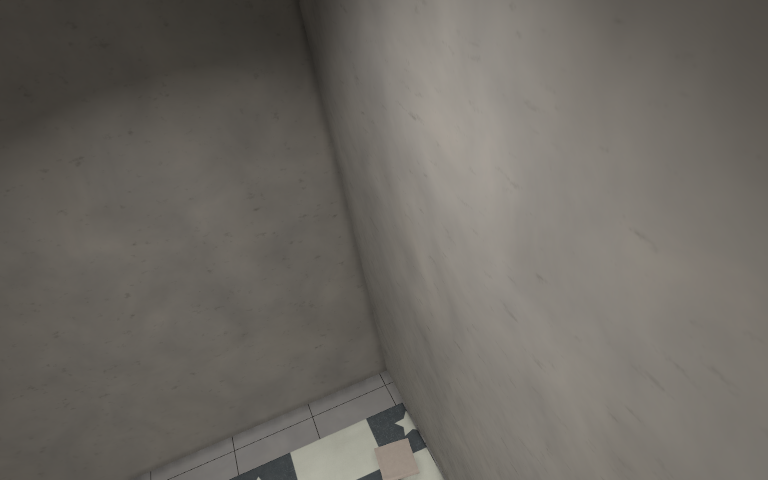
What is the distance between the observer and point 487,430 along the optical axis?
1.392m

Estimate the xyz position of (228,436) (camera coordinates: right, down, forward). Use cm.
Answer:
(-77.3, 97.6, 258.5)

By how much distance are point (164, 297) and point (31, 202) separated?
58.0 cm

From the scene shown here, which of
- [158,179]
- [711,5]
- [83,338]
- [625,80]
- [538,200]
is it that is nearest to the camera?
[711,5]

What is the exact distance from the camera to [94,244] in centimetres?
187.8

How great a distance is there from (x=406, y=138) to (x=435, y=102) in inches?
9.01

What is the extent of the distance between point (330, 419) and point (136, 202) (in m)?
1.397

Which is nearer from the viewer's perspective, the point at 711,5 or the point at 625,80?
the point at 711,5

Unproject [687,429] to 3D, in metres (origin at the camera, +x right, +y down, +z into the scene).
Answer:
(0.357, 0.223, 0.611)

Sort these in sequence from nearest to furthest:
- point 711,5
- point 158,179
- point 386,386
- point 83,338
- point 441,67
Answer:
point 711,5 → point 441,67 → point 158,179 → point 83,338 → point 386,386

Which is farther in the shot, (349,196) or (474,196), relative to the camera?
(349,196)

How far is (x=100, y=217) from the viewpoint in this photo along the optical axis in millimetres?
1839

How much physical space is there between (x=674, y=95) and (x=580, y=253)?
10.63 inches

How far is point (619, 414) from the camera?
2.431 ft

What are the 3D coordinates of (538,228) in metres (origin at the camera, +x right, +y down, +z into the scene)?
(0.230, -0.017, 0.774)

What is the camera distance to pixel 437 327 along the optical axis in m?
1.509

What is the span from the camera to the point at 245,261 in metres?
2.140

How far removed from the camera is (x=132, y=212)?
1.872 metres

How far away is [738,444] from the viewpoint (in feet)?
1.779

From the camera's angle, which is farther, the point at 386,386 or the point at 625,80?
the point at 386,386

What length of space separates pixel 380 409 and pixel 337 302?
60.4cm

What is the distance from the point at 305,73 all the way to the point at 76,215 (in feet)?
3.081

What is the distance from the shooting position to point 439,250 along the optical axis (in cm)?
124.8
